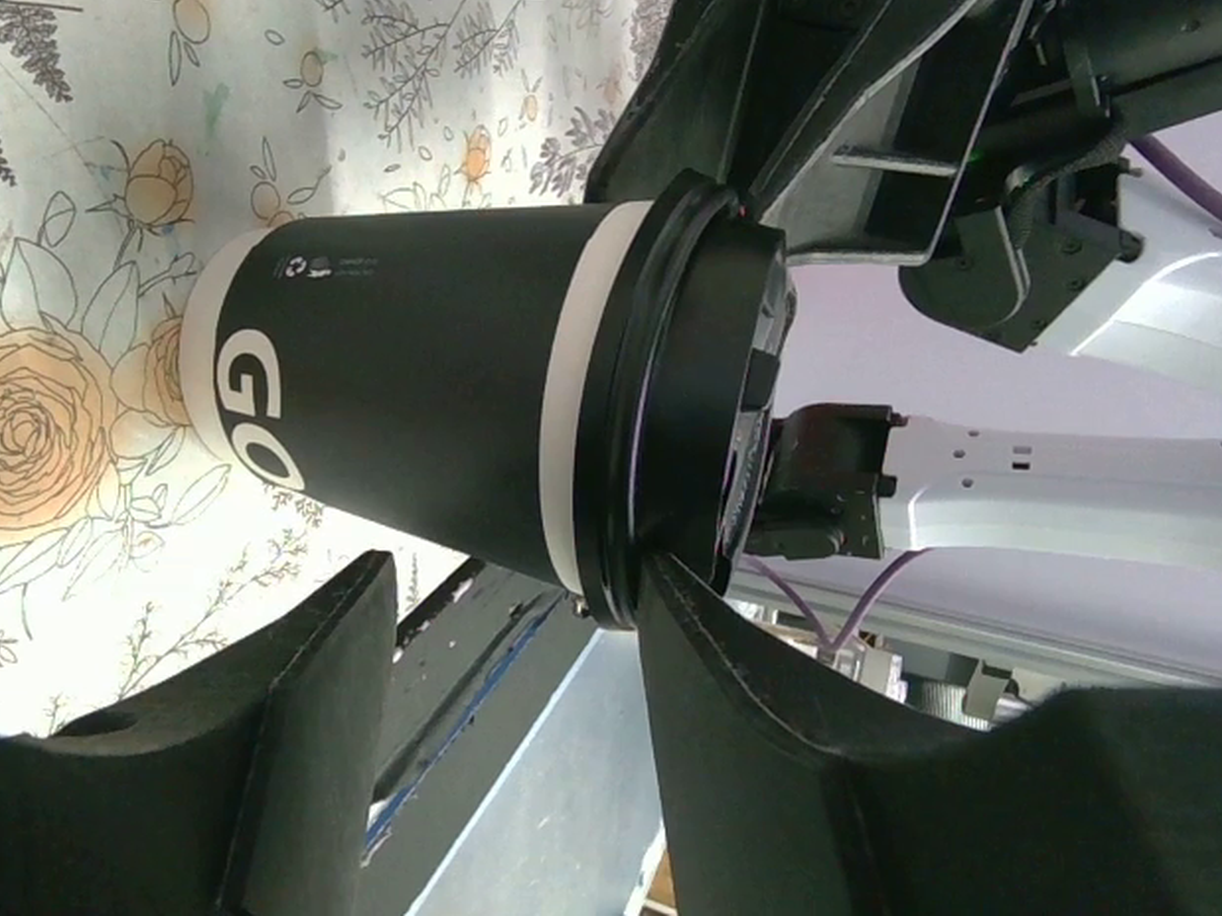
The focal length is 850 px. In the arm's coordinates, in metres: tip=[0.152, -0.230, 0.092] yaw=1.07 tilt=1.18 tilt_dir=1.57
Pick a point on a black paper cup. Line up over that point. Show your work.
Black paper cup: pixel (441, 381)
Spot straight below the gripper: (516, 558)
Offset right in the picture ≈ 0.002 m
Offset up in the picture ≈ 0.030 m
Picture right, in the arm's axes = (cos(yaw), sin(yaw)) = (cos(1.07), sin(1.07)) = (0.480, 0.877)
Picture up, in the arm's axes = (-sin(yaw), cos(yaw)) = (-0.877, 0.480)
Move = offset right × picture right + offset up × picture up = 0.002 × (0.480, 0.877) + 0.030 × (-0.877, 0.480) = (-0.025, 0.016) m
Target = tip + move = (0.152, -0.230) + (-0.025, 0.016) = (0.127, -0.214) m
Distance to move = √((-0.025)² + 0.016²) = 0.030 m
Lined up to begin with (within 0.02 m)? 0.030 ≥ 0.02, so no
